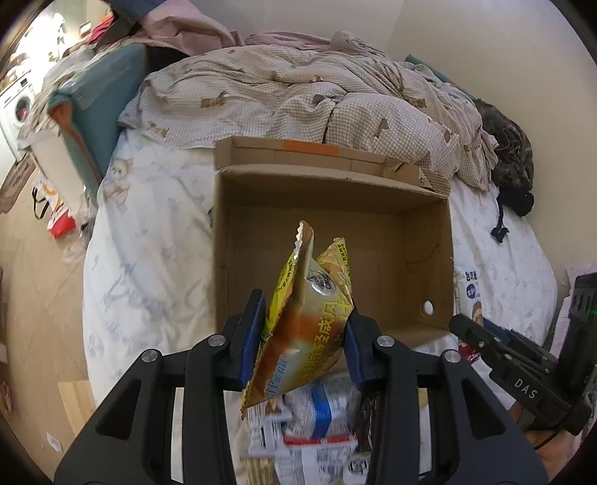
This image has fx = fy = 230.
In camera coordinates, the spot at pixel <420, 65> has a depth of thirty-one inches.
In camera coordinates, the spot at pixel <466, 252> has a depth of sixteen inches.
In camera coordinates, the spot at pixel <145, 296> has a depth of ten inches.
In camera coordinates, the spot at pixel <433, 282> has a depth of eleven inches.
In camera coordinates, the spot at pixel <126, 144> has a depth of fifteen inches.
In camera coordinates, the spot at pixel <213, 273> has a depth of seven inches.
